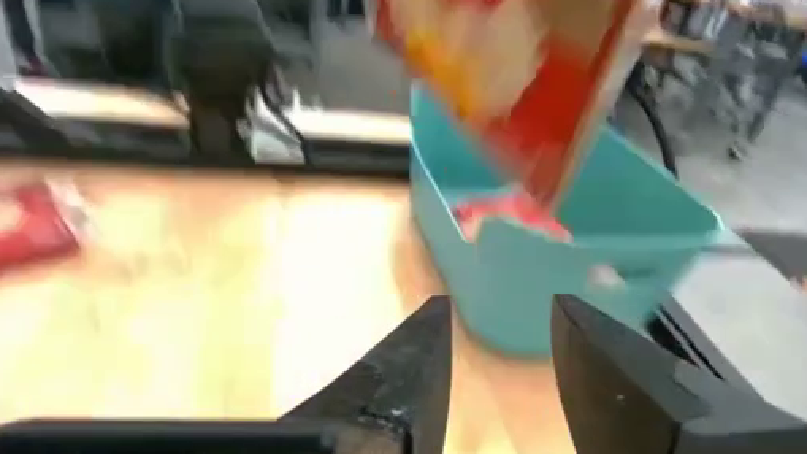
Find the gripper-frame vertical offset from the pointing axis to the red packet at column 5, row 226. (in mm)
down 72 mm
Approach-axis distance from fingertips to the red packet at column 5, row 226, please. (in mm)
245 mm
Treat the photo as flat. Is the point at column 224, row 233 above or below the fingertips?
above
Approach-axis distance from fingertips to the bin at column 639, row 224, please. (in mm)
322 mm
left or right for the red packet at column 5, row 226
left
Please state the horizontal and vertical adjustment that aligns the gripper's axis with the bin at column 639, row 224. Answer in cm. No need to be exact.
right 15 cm, down 10 cm
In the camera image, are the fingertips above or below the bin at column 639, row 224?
below
